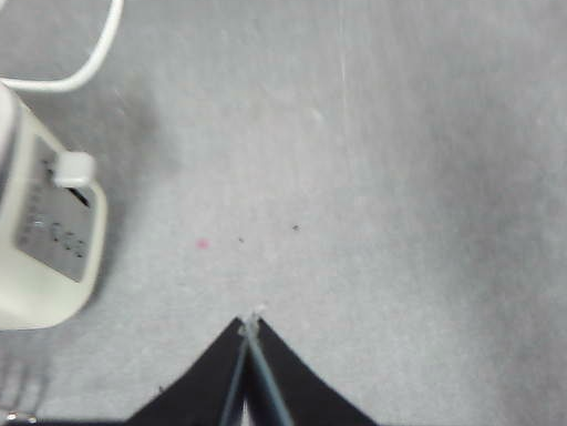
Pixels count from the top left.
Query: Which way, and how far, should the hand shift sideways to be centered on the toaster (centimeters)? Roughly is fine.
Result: left 16cm
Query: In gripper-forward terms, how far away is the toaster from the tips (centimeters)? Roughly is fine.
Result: 18cm
